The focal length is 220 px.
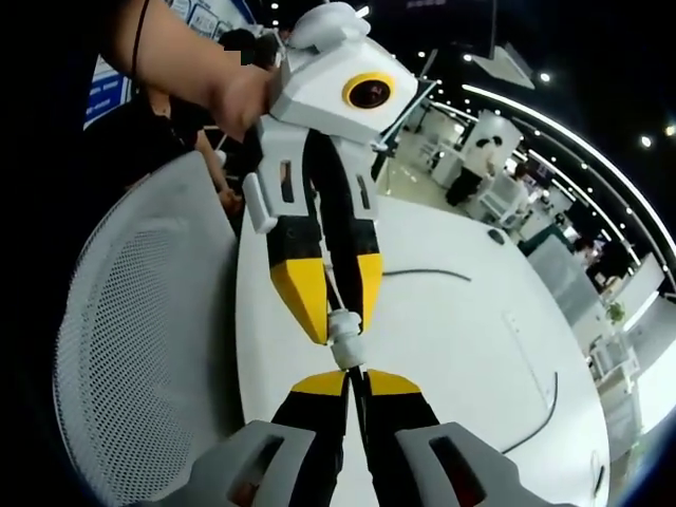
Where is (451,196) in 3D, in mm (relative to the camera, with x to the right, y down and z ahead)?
(1687, -1079, 3270)

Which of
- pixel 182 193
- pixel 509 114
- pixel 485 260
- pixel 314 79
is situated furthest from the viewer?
pixel 509 114

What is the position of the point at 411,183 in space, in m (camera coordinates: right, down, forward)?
(1.002, -1.266, 3.297)

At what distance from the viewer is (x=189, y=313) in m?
0.21

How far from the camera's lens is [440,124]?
4.37 m

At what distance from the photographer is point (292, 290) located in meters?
0.11

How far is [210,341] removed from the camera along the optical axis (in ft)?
0.73

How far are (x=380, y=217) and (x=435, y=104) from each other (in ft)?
19.57

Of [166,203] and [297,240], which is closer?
[297,240]

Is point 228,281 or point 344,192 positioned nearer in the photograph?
point 344,192

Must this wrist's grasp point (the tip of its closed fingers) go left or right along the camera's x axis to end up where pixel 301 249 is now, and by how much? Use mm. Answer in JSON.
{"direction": "left", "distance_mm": 27}

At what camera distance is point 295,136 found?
0.11 m

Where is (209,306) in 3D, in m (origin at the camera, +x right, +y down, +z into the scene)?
(-0.181, 0.057, 0.247)

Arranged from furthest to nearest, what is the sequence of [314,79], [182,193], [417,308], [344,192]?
[417,308] > [182,193] > [344,192] > [314,79]

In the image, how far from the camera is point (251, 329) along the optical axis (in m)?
0.26

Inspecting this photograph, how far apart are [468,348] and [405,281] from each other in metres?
0.18

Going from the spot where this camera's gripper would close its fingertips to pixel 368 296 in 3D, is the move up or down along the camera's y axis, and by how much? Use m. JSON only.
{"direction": "up", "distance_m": 0.042}

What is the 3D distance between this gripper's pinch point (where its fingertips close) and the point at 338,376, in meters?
0.03

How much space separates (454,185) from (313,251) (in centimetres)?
376.6

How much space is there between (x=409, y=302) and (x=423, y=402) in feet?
1.07

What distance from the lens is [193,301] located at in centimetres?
22.2

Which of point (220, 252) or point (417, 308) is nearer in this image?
point (220, 252)

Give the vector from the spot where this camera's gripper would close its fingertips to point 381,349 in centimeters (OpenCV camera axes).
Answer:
(4.4, 6.2, 17.5)

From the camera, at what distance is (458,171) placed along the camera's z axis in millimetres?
3475

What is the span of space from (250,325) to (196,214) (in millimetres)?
168

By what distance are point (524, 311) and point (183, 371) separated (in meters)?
0.81

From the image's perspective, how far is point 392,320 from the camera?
345 millimetres
